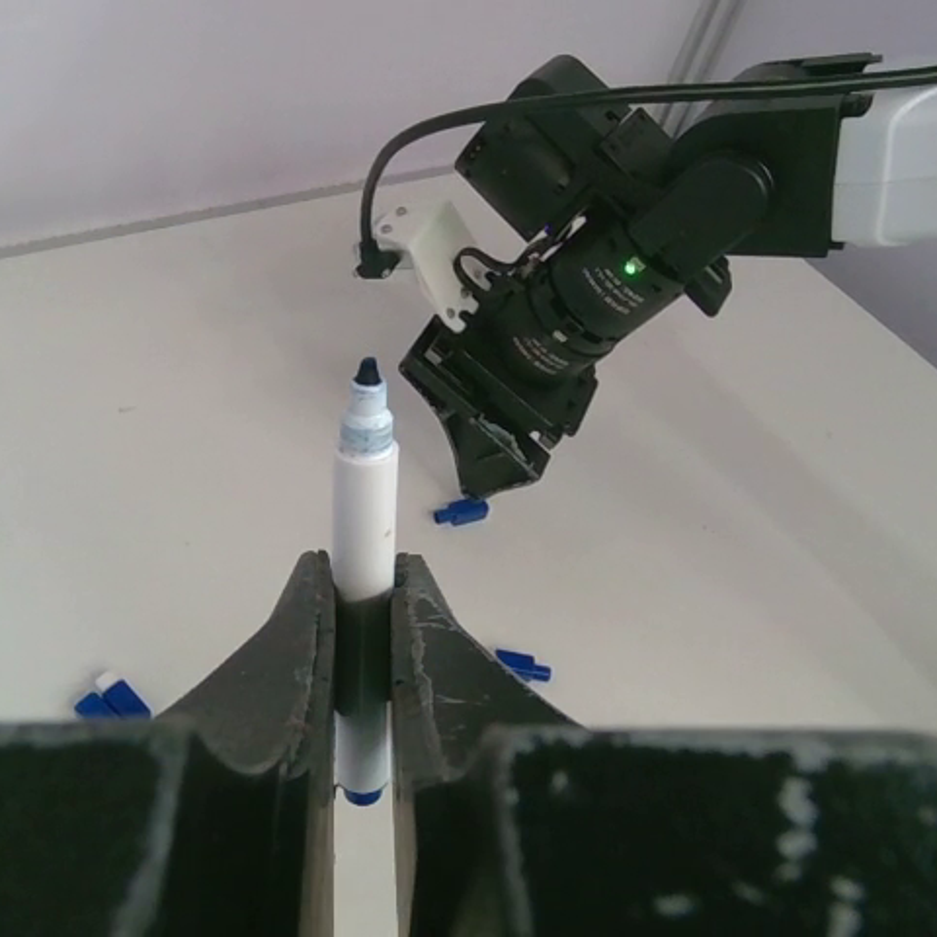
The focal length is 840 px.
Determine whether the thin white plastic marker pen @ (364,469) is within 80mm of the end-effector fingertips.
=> Yes
